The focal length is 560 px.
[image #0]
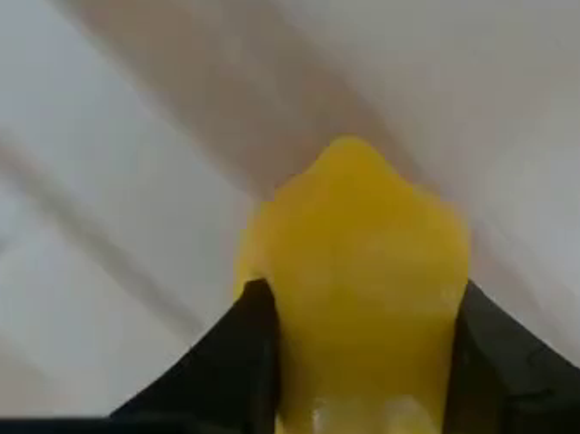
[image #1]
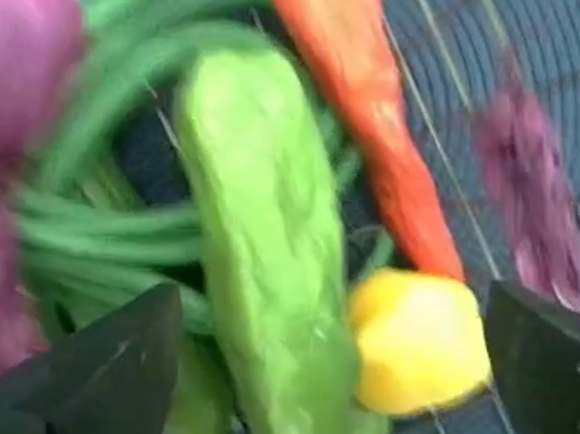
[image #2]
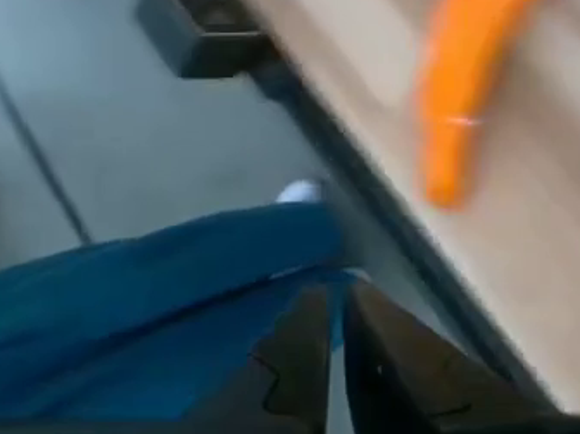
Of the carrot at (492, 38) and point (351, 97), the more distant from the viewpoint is point (351, 97).
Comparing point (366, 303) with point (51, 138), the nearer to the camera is point (366, 303).
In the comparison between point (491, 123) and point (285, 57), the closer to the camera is point (491, 123).
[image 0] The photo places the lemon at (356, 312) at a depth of 88 mm.
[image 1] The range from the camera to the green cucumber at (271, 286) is 154 mm.
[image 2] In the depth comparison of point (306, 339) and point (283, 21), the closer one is point (306, 339).
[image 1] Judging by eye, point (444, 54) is 222 mm from the camera.
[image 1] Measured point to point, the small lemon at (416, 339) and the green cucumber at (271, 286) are 50 mm apart.
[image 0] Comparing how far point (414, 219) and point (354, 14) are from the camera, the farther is point (354, 14).
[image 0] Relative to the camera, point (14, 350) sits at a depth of 156 mm.
